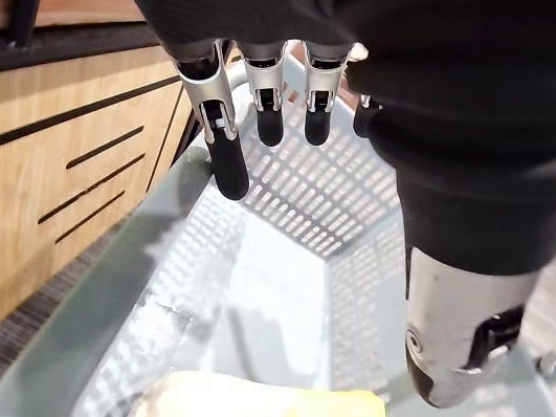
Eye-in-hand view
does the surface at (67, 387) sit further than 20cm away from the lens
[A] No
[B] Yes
A
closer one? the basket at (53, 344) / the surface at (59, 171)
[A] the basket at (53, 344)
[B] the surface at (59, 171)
A
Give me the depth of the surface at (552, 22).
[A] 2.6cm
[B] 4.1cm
B
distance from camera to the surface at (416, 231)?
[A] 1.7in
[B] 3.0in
B
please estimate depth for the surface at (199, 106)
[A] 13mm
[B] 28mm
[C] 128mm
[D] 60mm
C
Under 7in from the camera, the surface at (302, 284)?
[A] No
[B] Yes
A
